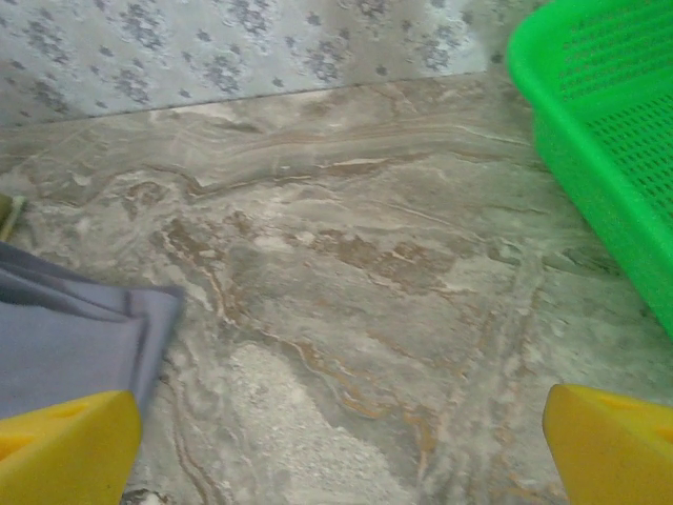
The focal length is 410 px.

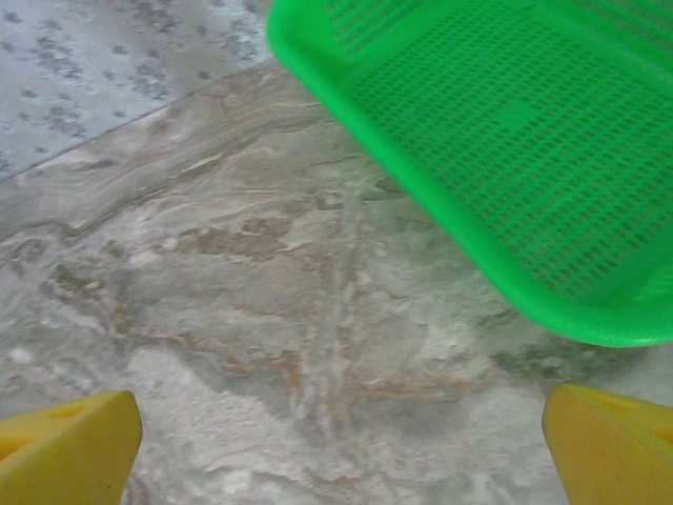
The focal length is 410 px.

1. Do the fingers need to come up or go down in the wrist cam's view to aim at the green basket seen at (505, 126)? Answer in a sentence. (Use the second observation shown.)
In the wrist camera image, pointing straight at the green basket seen at (505, 126) requires the gripper to move up.
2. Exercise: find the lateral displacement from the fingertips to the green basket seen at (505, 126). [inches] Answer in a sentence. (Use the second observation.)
Taken left-right from the claw, the green basket seen at (505, 126) is located 5.5 in to the right.
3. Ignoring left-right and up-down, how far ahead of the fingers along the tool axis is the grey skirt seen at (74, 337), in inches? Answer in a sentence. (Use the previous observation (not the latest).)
Only counting the approach direction, the grey skirt seen at (74, 337) is forward of the fingertip plane by 8.1 in.
